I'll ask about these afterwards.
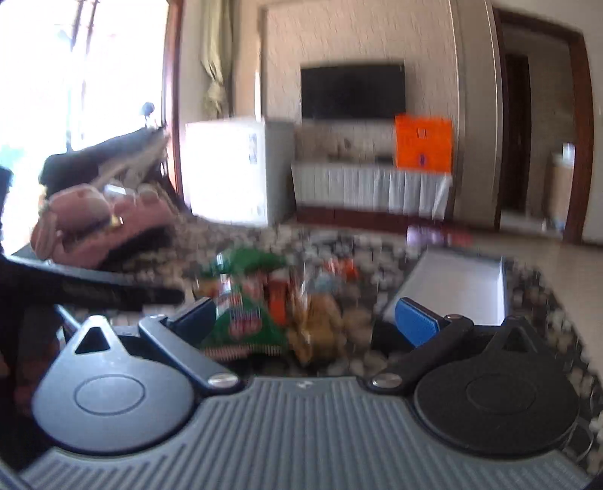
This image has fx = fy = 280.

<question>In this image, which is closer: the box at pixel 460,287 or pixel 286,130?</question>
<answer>the box at pixel 460,287</answer>
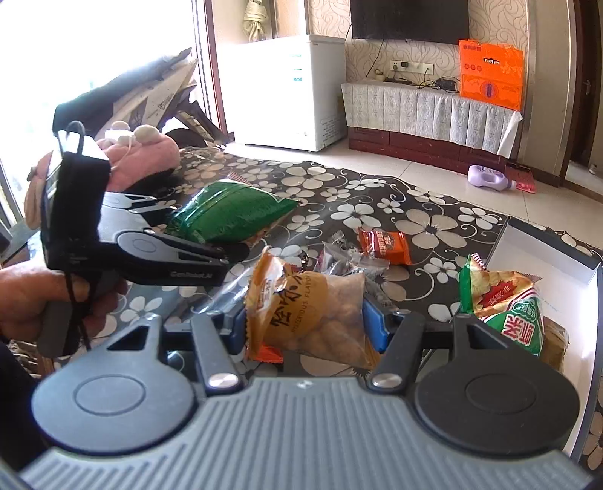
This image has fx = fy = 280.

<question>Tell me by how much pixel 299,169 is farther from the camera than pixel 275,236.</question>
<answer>0.19 m</answer>
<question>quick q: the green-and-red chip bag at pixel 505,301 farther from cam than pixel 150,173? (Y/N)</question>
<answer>N</answer>
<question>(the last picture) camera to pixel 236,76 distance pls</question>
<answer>1.95 m</answer>
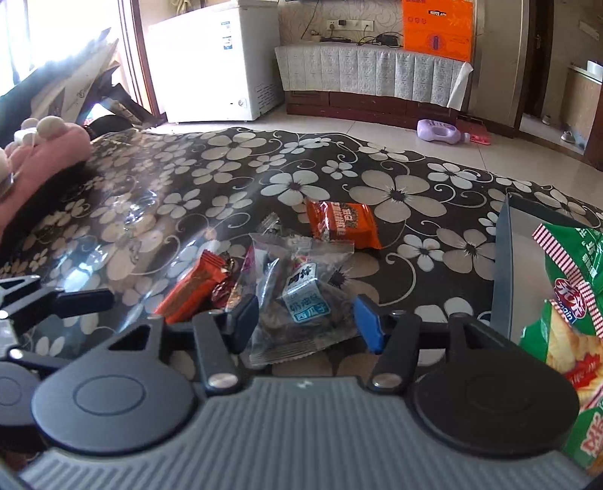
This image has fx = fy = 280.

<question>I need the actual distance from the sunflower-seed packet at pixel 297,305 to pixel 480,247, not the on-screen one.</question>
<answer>0.19 m</answer>
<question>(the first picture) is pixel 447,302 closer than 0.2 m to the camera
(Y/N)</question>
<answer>N</answer>
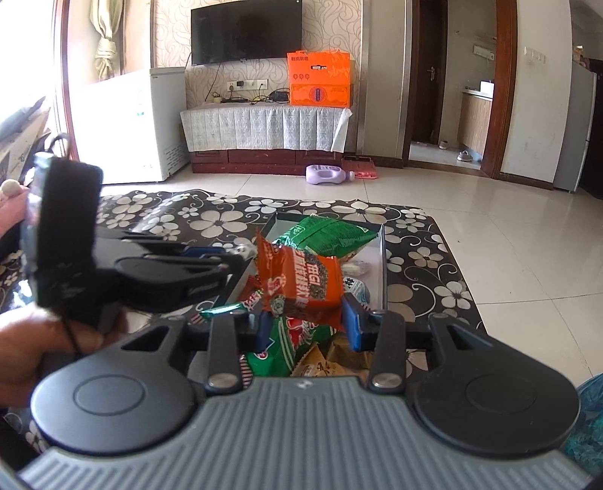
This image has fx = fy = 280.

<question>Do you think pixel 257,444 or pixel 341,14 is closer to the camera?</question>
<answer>pixel 257,444</answer>
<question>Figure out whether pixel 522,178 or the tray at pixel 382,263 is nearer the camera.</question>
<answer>the tray at pixel 382,263</answer>
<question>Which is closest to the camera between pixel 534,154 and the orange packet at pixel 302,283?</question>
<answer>the orange packet at pixel 302,283</answer>
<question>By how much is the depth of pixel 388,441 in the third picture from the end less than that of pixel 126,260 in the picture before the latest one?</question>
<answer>0.21 m</answer>
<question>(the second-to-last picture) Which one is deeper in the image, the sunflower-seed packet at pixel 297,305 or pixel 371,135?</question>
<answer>pixel 371,135</answer>
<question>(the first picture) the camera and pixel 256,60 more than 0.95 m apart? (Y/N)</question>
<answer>Y</answer>
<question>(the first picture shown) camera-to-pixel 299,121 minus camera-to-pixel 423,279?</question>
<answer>1.94 m</answer>
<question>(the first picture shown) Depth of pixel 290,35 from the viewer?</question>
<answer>2.18 m</answer>
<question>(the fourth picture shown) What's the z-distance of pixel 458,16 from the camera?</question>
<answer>2.26 m</answer>
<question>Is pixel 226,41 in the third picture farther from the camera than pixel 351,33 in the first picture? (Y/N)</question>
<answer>N</answer>
